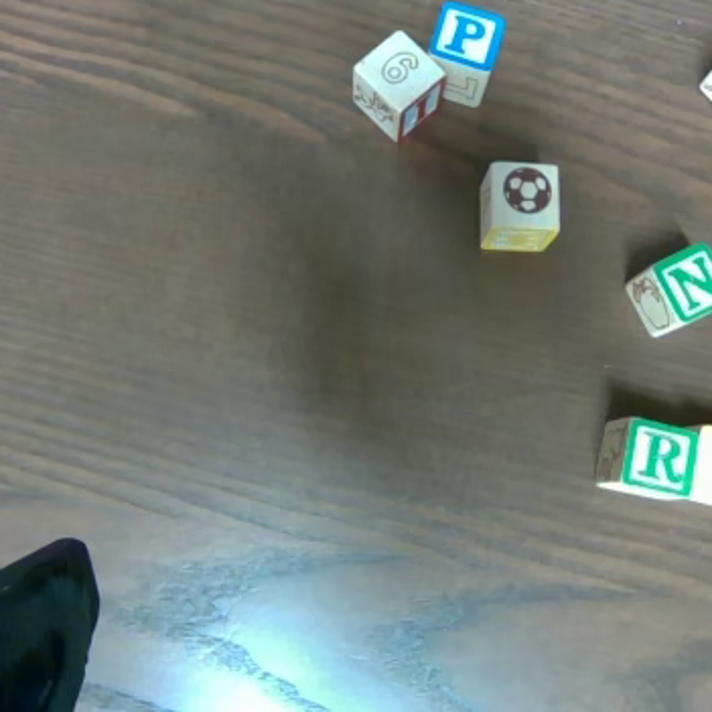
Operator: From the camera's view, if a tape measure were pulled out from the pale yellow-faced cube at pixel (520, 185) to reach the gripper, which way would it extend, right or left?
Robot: left
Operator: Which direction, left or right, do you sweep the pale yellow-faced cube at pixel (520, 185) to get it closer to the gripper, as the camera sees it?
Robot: left
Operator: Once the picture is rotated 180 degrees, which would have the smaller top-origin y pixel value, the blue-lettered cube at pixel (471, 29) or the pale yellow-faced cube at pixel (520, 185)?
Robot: the pale yellow-faced cube
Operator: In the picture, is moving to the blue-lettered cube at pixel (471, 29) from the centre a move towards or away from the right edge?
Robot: towards
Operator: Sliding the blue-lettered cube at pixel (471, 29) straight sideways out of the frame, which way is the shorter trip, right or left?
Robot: right
